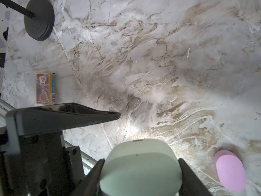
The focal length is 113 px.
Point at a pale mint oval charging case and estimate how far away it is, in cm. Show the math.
Position in the image: (139, 174)
Edge pixels: (101, 170), (181, 170)
Size in the image = 181 - 101 = 80 px
Physical size: about 5.5 cm
Distance = focal length * physical size / size in the image = 113 * 5.5 / 80 = 7.8 cm
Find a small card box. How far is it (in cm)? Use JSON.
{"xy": [45, 89], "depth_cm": 33.4}
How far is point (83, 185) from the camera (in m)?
0.066
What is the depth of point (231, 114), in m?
0.209
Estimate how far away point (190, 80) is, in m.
0.228
